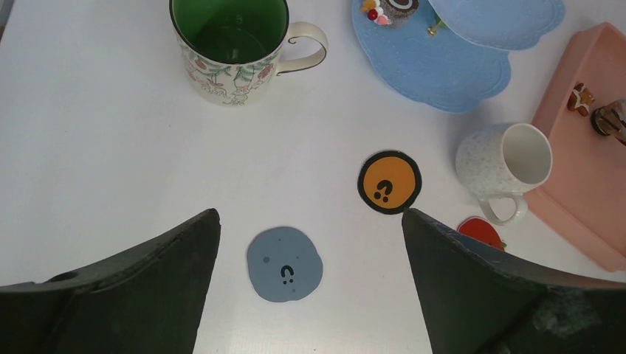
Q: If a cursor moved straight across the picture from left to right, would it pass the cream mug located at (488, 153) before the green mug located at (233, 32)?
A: no
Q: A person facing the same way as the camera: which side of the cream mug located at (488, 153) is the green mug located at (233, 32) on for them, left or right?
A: left
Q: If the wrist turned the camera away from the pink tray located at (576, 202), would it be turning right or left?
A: left
